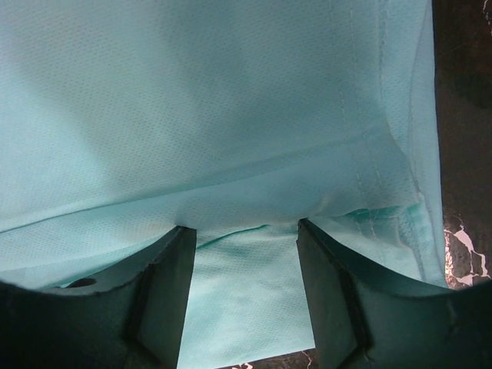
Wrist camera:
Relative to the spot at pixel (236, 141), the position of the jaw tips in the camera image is lower.
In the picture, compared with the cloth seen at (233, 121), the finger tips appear lower.
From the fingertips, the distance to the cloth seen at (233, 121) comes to 5.5 cm.
